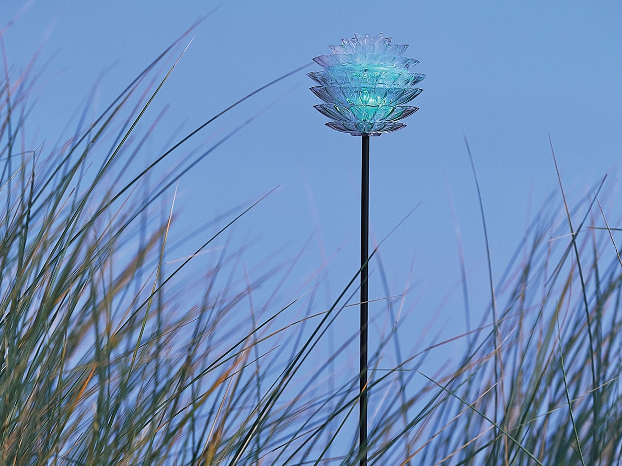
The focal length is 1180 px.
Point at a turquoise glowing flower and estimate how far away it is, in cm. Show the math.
Position in the image: (366, 85)
Opposite edges: (312, 92), (424, 77)
Size in the image = √((424 − 312)² + (92 − 77)²) = 113 px
Actual size ≈ 12.0 cm
Depth = focal length × actual size ÷ size in the image = 1180 × 12.0 ÷ 113 = 125.3 cm
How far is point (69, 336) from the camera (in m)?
1.029
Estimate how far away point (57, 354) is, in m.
1.002
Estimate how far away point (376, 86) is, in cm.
124.3
